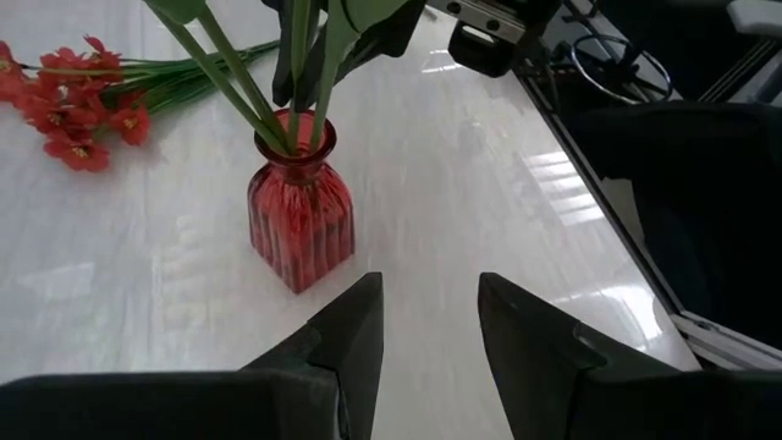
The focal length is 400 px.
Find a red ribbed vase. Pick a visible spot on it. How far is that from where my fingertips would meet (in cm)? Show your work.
Where the fingertips would meet: at (431, 293), depth ~ 11.0 cm
Red ribbed vase: at (299, 232), depth ~ 21.0 cm
Forward = object depth - fingertip depth = 21.0 - 11.0 = 10.0 cm
Right of the fingertips ~ -6.0 cm
Down from the fingertips ~ -1.4 cm
Distance = sqrt(forward**2 + right**2 + down**2) = sqrt(10.0**2 + (-6.0)**2 + (-1.4)**2) = 11.7 cm
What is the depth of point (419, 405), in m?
0.232
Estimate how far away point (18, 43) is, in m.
0.325
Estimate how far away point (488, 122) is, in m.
0.377
